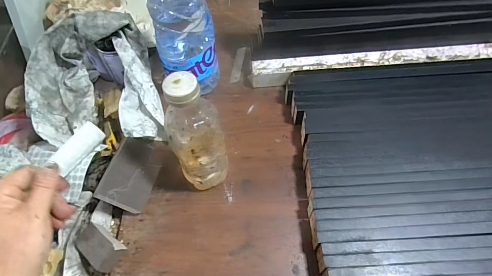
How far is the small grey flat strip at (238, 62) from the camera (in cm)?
65.8
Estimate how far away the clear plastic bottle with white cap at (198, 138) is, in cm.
43.2
